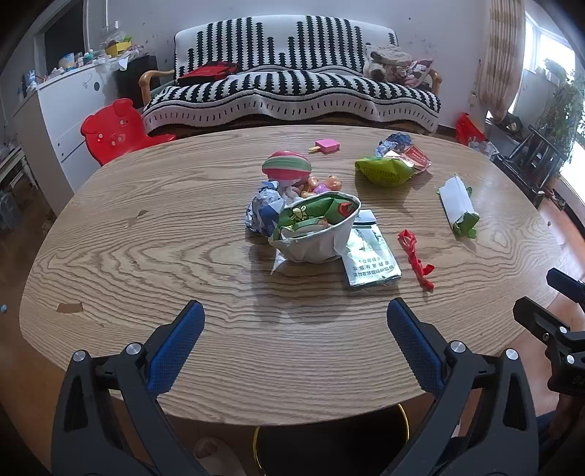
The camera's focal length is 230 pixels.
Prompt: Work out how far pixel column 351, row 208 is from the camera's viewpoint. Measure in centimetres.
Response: around 20.1 cm

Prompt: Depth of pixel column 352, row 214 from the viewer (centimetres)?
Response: around 18.3 cm

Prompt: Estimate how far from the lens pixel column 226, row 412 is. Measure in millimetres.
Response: around 131 mm

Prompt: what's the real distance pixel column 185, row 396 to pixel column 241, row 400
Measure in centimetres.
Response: around 4.9 cm

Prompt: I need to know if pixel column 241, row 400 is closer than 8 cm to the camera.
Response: no

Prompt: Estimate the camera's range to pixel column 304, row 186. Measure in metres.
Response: around 0.278 m

